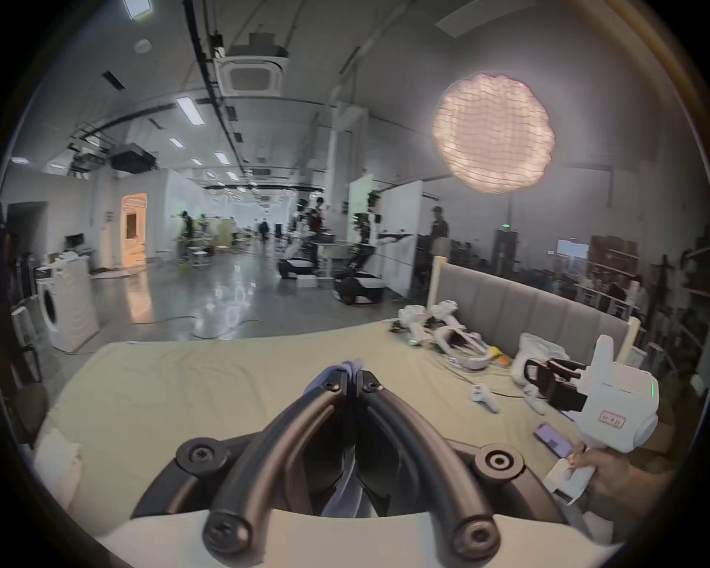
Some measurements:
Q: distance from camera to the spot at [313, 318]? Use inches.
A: Along the camera's viewing axis, the spot at [313, 318] is 90.0 inches out.
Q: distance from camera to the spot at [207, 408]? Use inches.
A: Along the camera's viewing axis, the spot at [207, 408] is 17.6 inches out.
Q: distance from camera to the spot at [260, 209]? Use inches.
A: Along the camera's viewing axis, the spot at [260, 209] is 241.0 inches out.
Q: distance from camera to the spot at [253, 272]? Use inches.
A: Along the camera's viewing axis, the spot at [253, 272] is 163.8 inches out.
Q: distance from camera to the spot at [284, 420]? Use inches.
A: Along the camera's viewing axis, the spot at [284, 420] is 2.5 inches out.
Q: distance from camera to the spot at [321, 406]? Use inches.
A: Along the camera's viewing axis, the spot at [321, 406] is 3.0 inches out.
